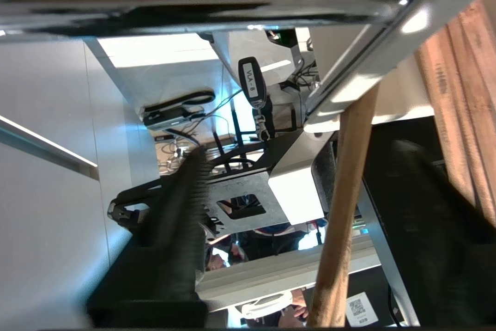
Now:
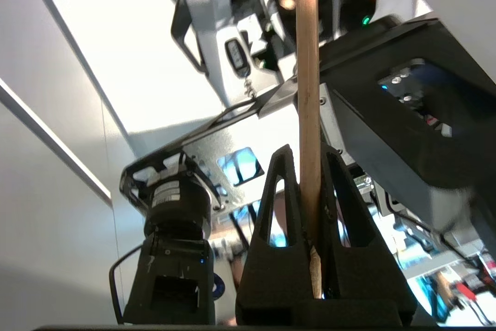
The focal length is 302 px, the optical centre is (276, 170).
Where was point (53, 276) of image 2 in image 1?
[39, 303]
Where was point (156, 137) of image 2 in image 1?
[147, 74]
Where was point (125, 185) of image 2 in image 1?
[114, 211]
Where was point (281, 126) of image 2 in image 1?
[292, 184]
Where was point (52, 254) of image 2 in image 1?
[36, 278]
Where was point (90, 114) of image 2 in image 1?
[70, 65]
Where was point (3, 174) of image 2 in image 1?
out of view
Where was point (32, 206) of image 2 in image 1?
[9, 237]
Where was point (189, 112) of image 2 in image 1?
[186, 51]
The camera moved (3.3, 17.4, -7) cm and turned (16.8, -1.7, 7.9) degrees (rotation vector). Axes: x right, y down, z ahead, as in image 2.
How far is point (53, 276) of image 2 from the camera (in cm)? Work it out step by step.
Same point in image 1: (39, 303)
Lens distortion: small
With the camera's turn undone = (39, 303) rotated by (-16.8, 1.7, -7.9) degrees = (34, 464)
Shift in y = 464 - 276 = 188 px
Pixels from centre = 464 - 170 = 294 px
Depth = (focal length * move down - pixels from centre * move ahead) / shift = (302 * 17.4 - 294 * (-7)) / 188 = (5254.8 - (-2058)) / 188 = 7312.8 / 188 = 38.9 cm
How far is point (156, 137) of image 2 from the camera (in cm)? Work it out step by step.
Same point in image 1: (147, 74)
Lens distortion: small
With the camera's turn undone = (147, 74) rotated by (-16.8, 1.7, -7.9) degrees = (157, 183)
Shift in y = 183 - 137 = 46 px
Pixels from centre = 183 - 170 = 13 px
Depth = (focal length * move down - pixels from centre * move ahead) / shift = (302 * 17.4 - 13 * (-7)) / 46 = (5254.8 - (-91)) / 46 = 5345.8 / 46 = 116.2 cm
